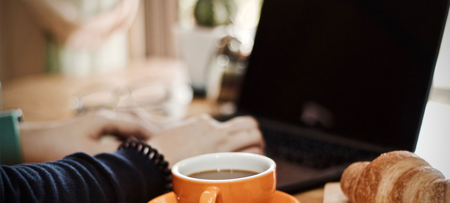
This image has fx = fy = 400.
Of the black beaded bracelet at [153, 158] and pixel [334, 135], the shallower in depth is the black beaded bracelet at [153, 158].
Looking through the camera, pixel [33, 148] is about 20.4 inches away.
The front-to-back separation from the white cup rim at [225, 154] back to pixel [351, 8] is 8.0 inches.
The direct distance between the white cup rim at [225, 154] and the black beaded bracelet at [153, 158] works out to 3.3 inches.
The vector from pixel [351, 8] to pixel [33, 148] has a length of 18.6 inches.
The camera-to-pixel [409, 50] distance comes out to 19.1 inches.
